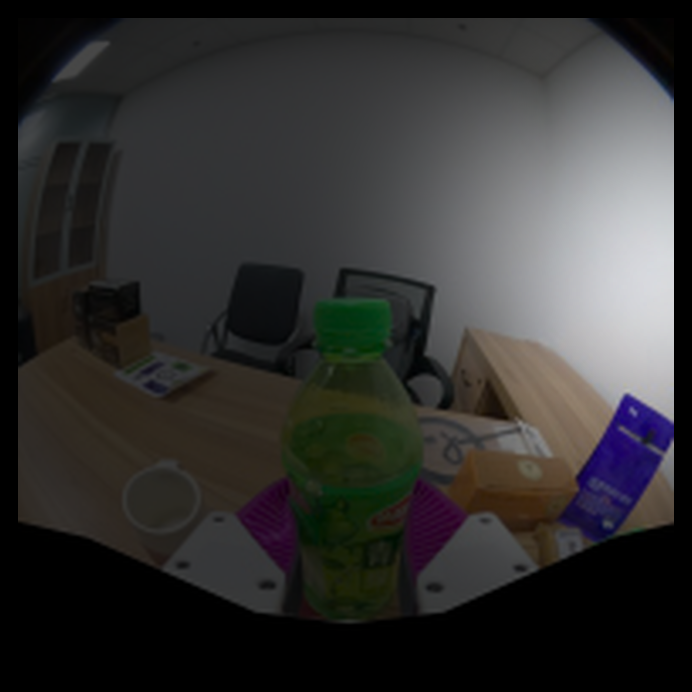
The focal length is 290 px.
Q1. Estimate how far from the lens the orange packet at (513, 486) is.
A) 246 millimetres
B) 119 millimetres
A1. A

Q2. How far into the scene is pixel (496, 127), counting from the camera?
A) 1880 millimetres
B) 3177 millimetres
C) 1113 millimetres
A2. C

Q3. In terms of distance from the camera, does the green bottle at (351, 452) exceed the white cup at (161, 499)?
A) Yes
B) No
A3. B

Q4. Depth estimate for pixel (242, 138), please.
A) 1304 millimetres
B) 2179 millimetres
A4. A

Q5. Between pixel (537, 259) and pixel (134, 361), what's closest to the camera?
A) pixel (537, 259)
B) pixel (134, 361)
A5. B

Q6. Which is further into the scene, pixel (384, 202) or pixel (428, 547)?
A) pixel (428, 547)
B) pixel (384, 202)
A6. B

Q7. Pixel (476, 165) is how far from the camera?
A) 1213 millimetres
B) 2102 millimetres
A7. A

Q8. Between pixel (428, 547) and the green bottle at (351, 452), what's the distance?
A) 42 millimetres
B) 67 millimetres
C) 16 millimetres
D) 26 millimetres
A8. A

